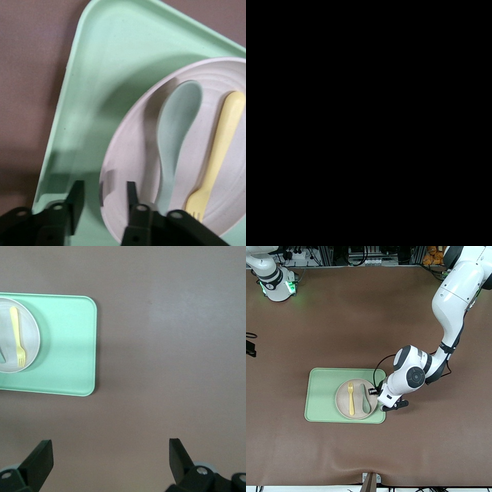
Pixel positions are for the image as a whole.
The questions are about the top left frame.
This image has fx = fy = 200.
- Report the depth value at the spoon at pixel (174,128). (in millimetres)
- 151 millimetres
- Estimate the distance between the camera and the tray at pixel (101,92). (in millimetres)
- 147 millimetres
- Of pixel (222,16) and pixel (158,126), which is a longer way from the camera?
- pixel (222,16)
